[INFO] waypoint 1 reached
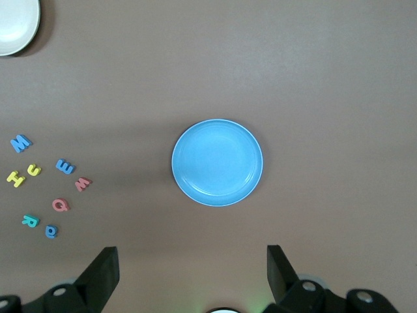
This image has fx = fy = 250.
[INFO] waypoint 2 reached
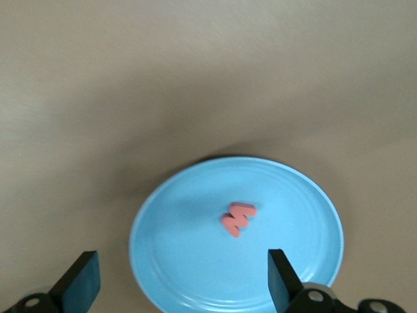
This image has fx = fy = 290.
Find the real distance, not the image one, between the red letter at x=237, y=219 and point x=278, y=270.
14.4 centimeters
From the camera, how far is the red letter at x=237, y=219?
27.2 centimeters
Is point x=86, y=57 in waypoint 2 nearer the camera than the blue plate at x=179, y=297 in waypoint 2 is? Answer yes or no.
Yes
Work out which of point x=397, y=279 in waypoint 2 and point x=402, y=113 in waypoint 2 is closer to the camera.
Point x=402, y=113 in waypoint 2
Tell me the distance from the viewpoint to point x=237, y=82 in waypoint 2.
23.8 centimeters
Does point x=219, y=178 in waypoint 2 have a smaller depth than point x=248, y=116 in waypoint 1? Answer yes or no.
Yes
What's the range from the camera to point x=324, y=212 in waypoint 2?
26.6 centimeters
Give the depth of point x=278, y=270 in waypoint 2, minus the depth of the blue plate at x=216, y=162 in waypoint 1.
-43.8 centimeters
